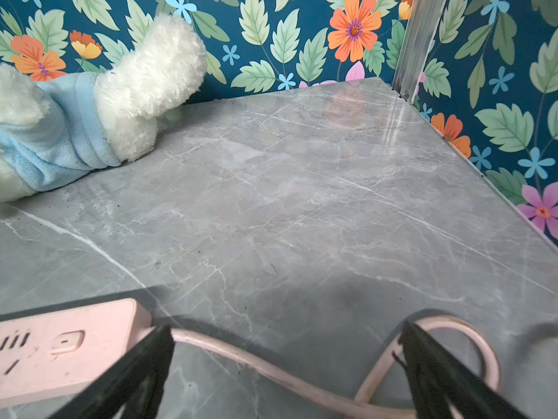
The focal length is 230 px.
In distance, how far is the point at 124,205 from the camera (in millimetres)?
255

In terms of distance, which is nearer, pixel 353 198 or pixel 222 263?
pixel 222 263

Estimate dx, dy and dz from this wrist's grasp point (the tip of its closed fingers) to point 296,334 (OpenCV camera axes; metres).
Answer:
(0.012, 0.033, 0.069)

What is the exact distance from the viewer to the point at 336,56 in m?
0.382

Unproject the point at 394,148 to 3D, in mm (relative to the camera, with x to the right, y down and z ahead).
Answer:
(143, -70, 287)

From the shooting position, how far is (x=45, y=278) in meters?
0.208

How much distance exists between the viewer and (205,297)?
0.187 meters

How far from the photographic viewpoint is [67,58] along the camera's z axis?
34.5cm

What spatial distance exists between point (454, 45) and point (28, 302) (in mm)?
550

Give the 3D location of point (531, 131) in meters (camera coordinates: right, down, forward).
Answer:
(0.268, -0.077, 0.245)

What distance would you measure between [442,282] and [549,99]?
8.51 inches

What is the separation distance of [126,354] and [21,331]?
143mm

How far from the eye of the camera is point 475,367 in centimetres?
14.5

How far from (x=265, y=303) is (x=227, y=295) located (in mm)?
31

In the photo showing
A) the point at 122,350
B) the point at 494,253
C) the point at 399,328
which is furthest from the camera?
the point at 494,253

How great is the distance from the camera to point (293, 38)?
358mm

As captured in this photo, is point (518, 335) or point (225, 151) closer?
point (518, 335)

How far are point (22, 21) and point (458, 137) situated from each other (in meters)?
0.618

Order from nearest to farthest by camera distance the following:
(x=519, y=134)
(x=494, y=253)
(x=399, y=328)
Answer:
1. (x=399, y=328)
2. (x=494, y=253)
3. (x=519, y=134)

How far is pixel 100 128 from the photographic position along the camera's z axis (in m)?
0.245

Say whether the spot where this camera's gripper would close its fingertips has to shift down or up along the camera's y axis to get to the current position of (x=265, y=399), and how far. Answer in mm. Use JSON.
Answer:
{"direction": "down", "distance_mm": 59}

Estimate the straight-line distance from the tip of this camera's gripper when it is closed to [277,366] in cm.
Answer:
7.5

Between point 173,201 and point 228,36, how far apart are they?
0.255m

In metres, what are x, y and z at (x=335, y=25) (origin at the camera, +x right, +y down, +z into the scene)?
(0.086, -0.262, 0.352)

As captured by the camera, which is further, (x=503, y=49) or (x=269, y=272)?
(x=503, y=49)

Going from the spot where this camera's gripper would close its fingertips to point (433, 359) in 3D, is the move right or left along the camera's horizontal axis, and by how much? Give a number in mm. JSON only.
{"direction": "right", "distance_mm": 49}

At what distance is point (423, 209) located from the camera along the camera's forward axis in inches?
8.84
